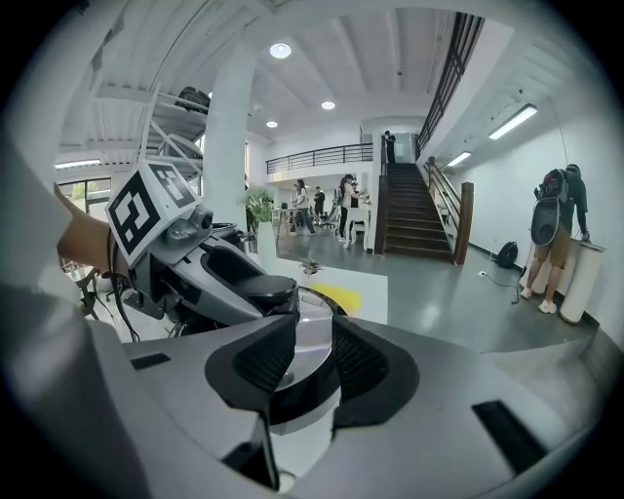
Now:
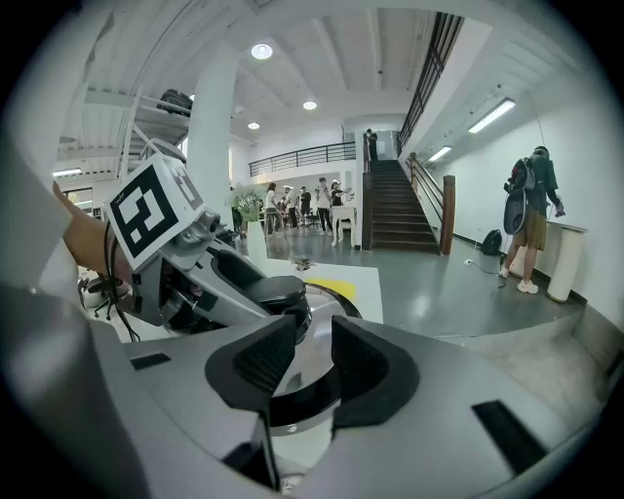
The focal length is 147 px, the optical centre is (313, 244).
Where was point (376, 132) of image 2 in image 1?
[395, 134]
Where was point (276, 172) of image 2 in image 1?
[292, 170]
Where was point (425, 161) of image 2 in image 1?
[444, 166]
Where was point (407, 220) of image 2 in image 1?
[422, 226]
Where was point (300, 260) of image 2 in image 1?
[308, 264]
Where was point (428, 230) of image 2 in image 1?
[443, 238]
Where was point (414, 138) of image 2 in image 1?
[433, 142]
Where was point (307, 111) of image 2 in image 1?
[325, 111]
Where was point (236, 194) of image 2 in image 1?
[249, 194]
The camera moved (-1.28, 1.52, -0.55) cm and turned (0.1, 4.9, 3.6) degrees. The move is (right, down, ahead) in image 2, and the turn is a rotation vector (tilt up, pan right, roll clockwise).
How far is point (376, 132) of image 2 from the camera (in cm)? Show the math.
Match in image 1: (395, 134)
Lens distortion: too large to triangulate
Estimated depth ≈ 545.1 cm
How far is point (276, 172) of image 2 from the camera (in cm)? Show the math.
Match in image 1: (292, 170)
Lens distortion: small
Corrected for the turn = (292, 170) rotated by (-0.1, -4.9, -3.6) degrees = (274, 171)
Disparity in x = 274 - 276 = -2 px, too small to triangulate
Estimated depth ≈ 675.5 cm
